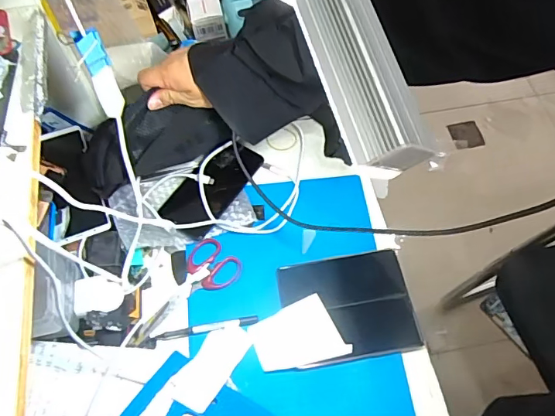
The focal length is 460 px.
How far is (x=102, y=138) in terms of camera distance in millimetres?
562

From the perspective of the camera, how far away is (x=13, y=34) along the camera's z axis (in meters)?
0.47

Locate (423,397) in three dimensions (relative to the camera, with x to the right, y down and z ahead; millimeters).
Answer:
(170, 219, 537)

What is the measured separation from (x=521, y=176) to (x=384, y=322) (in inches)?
53.52

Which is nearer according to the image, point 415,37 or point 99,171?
point 415,37

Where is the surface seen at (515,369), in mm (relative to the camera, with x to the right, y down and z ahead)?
(667, 453, 1303)

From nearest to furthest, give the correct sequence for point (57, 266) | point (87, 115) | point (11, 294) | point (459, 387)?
point (11, 294)
point (57, 266)
point (87, 115)
point (459, 387)

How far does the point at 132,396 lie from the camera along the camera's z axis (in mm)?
519

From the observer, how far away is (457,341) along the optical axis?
1357mm

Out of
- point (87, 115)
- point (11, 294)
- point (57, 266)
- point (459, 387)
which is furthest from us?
point (459, 387)

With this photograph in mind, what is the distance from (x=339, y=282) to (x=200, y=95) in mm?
291

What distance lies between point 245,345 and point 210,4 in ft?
1.83

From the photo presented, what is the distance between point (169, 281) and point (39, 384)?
181mm

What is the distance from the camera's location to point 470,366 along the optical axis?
4.312ft

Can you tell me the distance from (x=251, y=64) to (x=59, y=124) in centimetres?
31.0

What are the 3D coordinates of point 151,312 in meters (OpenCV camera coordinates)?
(-0.158, 0.130, 0.577)

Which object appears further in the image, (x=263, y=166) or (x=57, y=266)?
(x=263, y=166)

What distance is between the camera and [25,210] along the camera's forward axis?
0.38m

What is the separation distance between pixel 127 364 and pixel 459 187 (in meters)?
1.47

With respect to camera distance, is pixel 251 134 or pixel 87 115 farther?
pixel 87 115

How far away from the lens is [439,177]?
1.71 m

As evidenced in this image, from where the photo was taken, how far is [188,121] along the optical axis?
1.937 feet

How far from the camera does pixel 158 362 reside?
21.43 inches
